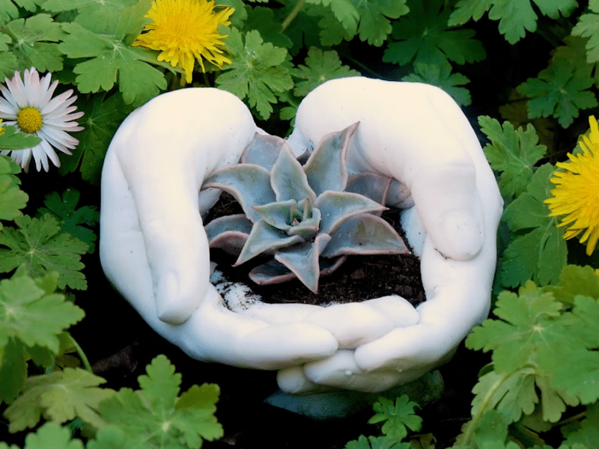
Operator: Width of the echeveria rosette seen at (300,210) please.
[1] 576 millimetres
[2] 289 millimetres
[3] 73 millimetres
[4] 145 millimetres
Robot: [3]
Operator: Find the true width of the white cupped hands planter seen at (304,332).
[1] 81 millimetres
[2] 251 millimetres
[3] 143 millimetres
Robot: [3]
Operator: Guess how far the echeveria rosette seen at (300,210) is from the lens.
[1] 405 millimetres
[2] 219 millimetres
[3] 64 millimetres
[4] 119 millimetres
Robot: [1]
Operator: what depth is the white cupped hands planter seen at (304,332) at
[1] 3072 millimetres
[2] 1511 millimetres
[3] 365 millimetres
[4] 743 millimetres
Robot: [3]
